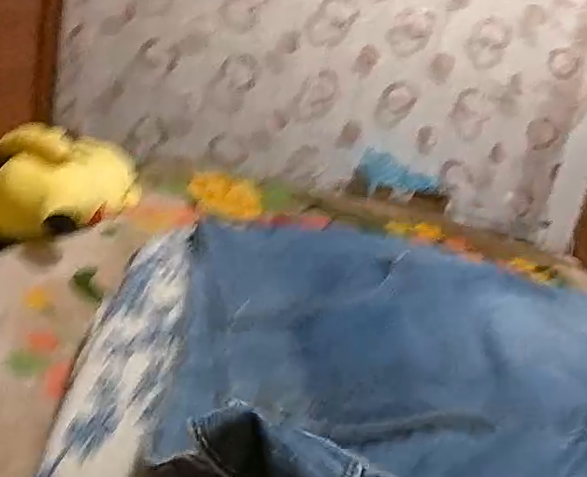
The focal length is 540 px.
<question>How far is it from the yellow plush toy at pixel (54,184) over to point (86,213)? Answer in a sentence.</question>
<answer>distance from the yellow plush toy at pixel (54,184) to point (86,213) is roughly 0.09 m</answer>
<question>Of point (580,270) and point (86,213), which is a longer way from the camera? Answer in a sentence.</question>
<answer>Between point (580,270) and point (86,213), the greater distance from the camera belongs to point (580,270).</answer>
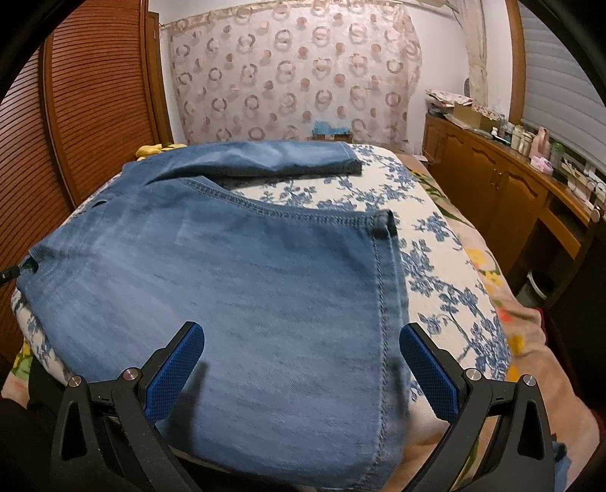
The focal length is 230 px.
<question>How far is it from point (141,115) over to point (367,112)? Answer in a sentence.</question>
<answer>distance from point (141,115) to point (367,112) is roughly 1.72 m</answer>
<question>Of point (263,112) and point (361,75), which is a longer way from the camera? Answer in a sentence.</question>
<answer>Between point (263,112) and point (361,75), the greater distance from the camera belongs to point (263,112).</answer>
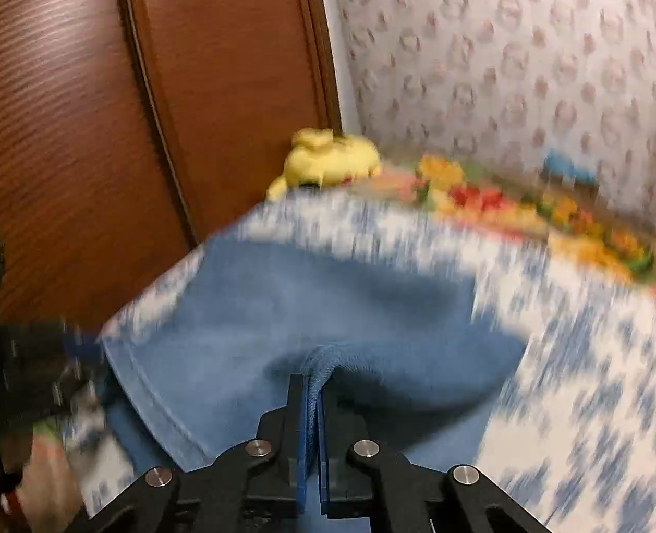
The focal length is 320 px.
<question>How far is it from point (435,44) over to point (350,70)? Answer in a sentence.</question>
<answer>distance from point (435,44) to point (350,70) is roughly 0.62 m</answer>
<question>Of point (96,258) and point (574,243), which is a longer way from the camera? Answer in a sentence.</question>
<answer>Between point (96,258) and point (574,243), the greater distance from the camera belongs to point (574,243).</answer>
